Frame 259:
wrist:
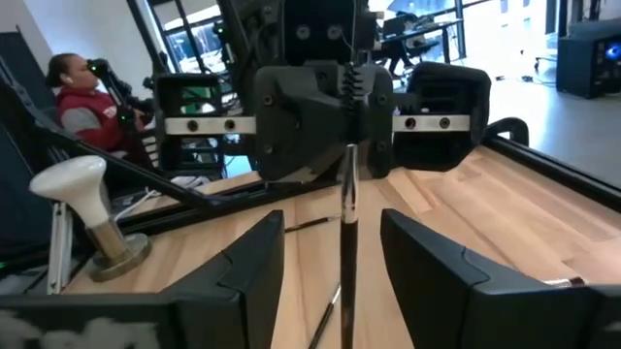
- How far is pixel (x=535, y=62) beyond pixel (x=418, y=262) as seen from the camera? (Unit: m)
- approximately 3.448 metres
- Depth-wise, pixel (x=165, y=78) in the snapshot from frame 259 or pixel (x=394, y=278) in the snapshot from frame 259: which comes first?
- pixel (x=394, y=278) in the snapshot from frame 259
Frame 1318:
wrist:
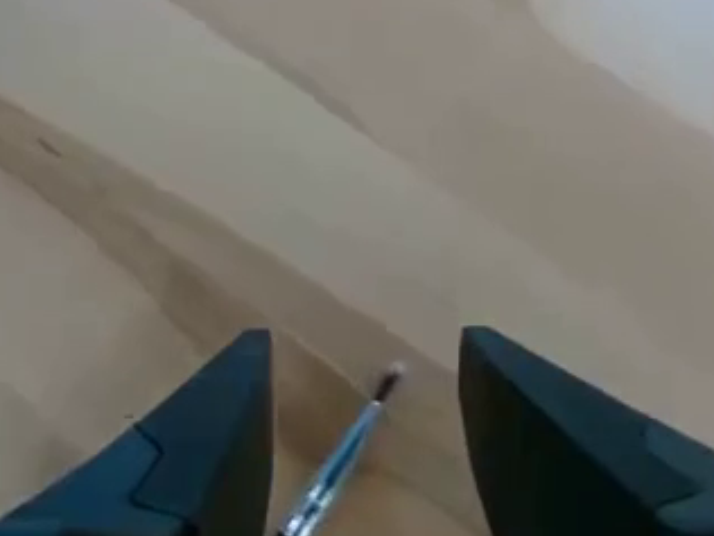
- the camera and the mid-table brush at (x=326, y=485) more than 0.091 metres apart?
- yes
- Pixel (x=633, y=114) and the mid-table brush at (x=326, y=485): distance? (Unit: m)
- approximately 0.101 metres
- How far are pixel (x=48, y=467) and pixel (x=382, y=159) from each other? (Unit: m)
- approximately 0.093 metres
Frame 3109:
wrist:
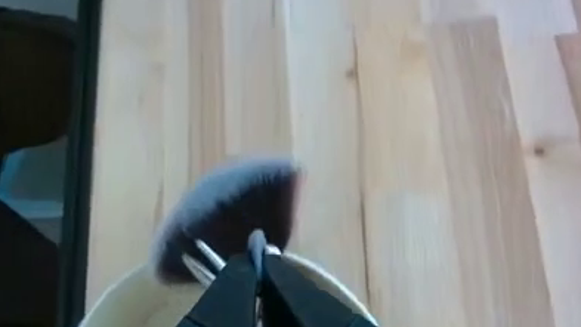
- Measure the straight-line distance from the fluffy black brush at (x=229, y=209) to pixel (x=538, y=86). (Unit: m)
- approximately 0.228 metres
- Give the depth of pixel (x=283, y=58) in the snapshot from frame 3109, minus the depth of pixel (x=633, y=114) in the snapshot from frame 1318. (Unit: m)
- 0.179 metres
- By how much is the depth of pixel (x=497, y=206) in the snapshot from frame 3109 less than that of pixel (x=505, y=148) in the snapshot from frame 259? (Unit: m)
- 0.205 metres
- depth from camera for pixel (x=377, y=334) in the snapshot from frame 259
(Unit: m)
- approximately 0.279 metres
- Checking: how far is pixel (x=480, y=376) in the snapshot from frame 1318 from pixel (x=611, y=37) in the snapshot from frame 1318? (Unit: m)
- approximately 0.103 metres
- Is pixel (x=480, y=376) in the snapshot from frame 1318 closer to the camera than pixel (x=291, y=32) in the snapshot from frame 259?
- yes
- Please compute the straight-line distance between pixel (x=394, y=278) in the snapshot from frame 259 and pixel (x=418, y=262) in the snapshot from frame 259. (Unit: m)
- approximately 0.018 metres
